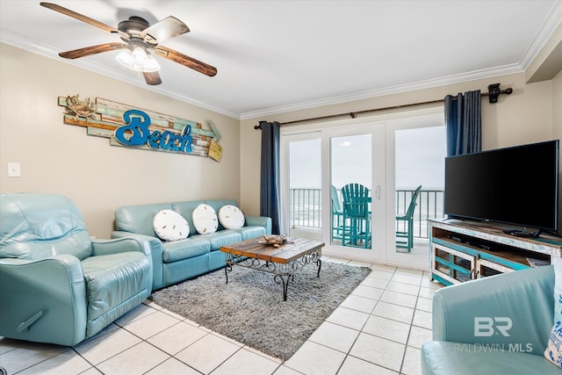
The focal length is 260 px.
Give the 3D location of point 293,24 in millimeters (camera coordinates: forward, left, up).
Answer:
(2107, -105, 1350)

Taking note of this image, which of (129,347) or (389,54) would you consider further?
(389,54)

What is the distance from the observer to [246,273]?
313cm

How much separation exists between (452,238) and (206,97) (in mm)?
3747

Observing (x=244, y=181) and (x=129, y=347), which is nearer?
(x=129, y=347)

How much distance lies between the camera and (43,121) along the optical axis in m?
2.48

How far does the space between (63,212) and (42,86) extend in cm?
126

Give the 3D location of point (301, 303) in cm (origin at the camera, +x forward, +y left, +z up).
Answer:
(237, -19, -108)

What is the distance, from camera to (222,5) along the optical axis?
6.17 ft

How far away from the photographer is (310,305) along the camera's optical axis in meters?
2.34

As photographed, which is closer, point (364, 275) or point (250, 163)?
point (364, 275)

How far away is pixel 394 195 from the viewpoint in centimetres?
352

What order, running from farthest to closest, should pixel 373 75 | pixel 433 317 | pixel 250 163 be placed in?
1. pixel 250 163
2. pixel 373 75
3. pixel 433 317

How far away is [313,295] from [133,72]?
10.6ft

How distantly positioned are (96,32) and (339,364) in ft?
10.6

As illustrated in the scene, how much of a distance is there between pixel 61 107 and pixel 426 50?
12.1 feet

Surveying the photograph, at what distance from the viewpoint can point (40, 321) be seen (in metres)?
1.68

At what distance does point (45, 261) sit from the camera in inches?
65.3

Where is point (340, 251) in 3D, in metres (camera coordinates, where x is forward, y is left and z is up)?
(3.95, -0.92, -0.99)

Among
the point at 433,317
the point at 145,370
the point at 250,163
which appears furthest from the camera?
the point at 250,163

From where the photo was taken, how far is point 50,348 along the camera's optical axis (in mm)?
1727

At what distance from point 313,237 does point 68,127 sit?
139 inches

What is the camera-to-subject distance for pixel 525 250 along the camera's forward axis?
2.21 meters
